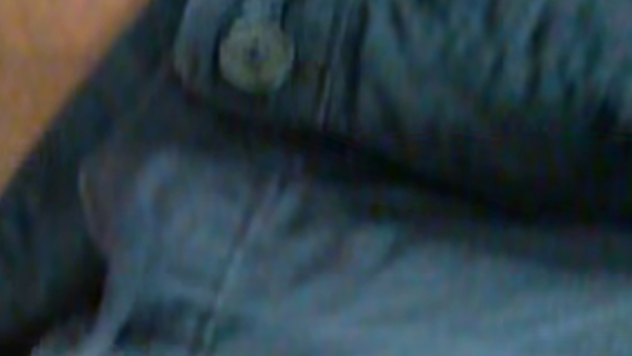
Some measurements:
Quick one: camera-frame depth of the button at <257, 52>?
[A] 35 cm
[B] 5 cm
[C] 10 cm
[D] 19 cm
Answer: D
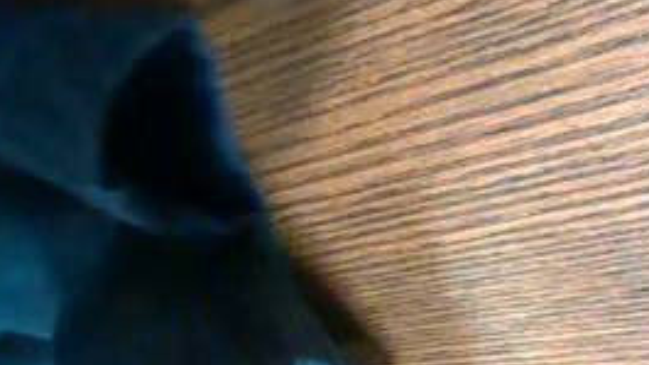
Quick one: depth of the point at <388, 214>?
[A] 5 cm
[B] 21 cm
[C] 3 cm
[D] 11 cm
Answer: D
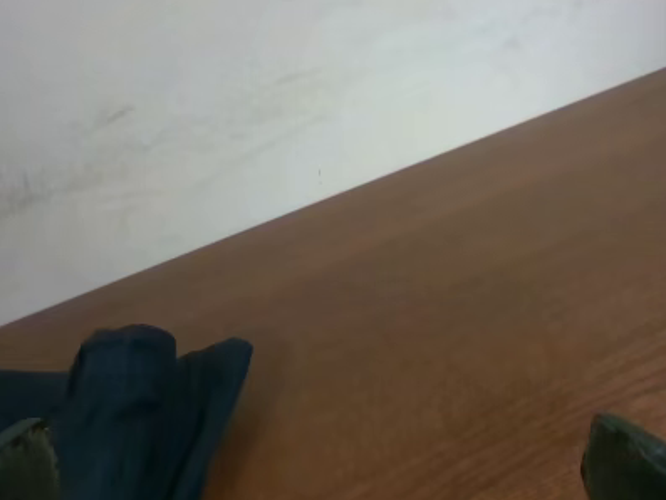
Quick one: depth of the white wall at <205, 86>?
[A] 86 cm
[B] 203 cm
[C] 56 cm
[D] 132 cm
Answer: C
